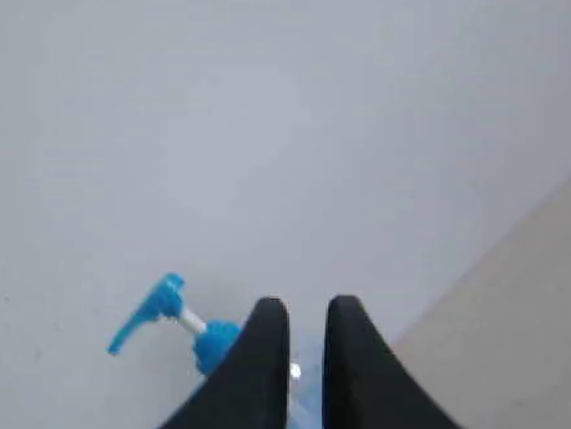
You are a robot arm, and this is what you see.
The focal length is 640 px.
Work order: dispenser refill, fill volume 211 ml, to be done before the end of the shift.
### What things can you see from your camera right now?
I can see a clear pump bottle with a blue top, my two dark gripper fingers, a pale grey-white surface and a beige-grey area.

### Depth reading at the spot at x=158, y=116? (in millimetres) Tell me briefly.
Around 645mm.

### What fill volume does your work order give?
211 ml

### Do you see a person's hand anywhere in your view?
No, there's no hand in view.

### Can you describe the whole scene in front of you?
My dark gripper fingers reach up from the bottom of the view, in front of a clear container with a bright blue pump top. Behind it is a plain, pale grey-white background, with a beige-grey area on the right. The view is tilted and a bit blurry.

